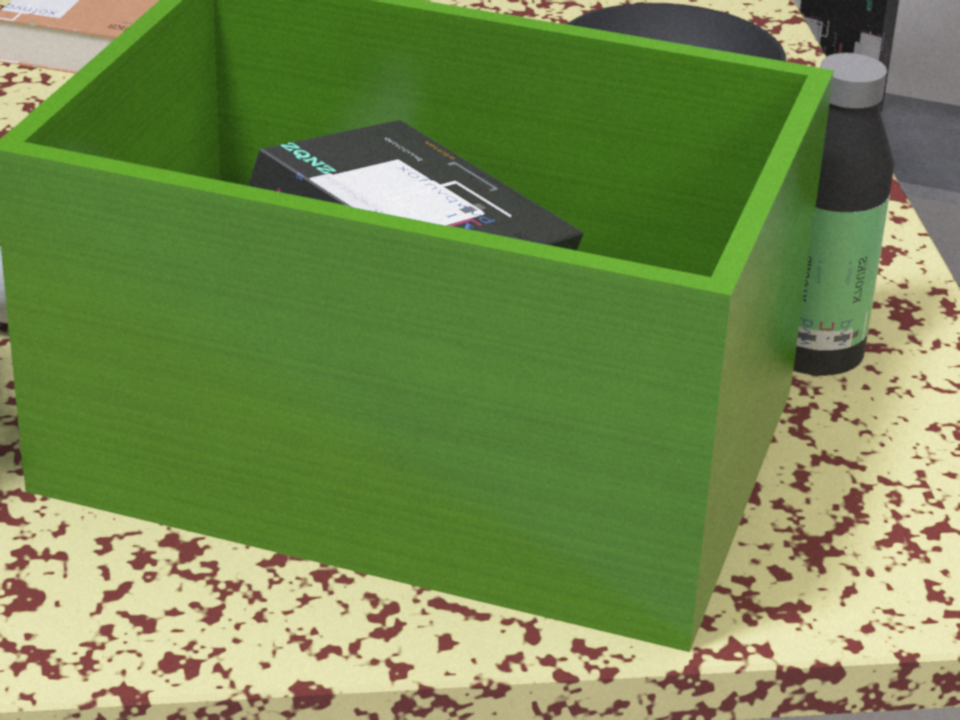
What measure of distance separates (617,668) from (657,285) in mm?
169

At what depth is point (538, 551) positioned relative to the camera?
0.872m

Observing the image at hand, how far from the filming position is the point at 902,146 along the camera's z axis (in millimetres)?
2139

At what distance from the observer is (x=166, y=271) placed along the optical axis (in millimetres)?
859

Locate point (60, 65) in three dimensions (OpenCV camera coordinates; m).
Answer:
(-0.251, -0.176, 1.295)

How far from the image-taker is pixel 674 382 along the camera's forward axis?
0.808 metres

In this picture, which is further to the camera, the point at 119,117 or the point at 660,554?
the point at 119,117

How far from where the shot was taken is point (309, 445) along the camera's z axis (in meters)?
0.882

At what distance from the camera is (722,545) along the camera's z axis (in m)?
0.905

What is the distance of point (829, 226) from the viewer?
1.001 m

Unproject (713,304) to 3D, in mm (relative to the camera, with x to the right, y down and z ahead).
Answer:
(85, -20, 785)

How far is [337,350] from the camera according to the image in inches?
33.53

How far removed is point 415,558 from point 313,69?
9.99 inches

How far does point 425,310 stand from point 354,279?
0.030 meters

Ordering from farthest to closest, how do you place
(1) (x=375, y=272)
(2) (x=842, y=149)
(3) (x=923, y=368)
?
(3) (x=923, y=368), (2) (x=842, y=149), (1) (x=375, y=272)

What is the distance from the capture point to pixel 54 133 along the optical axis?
0.884 meters

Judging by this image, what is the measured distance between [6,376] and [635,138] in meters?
0.317

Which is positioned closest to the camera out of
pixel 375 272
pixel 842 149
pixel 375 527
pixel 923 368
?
pixel 375 272

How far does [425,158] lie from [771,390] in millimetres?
185

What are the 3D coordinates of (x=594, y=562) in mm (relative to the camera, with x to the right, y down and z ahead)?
(46, 81, 866)

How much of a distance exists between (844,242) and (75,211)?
362 mm
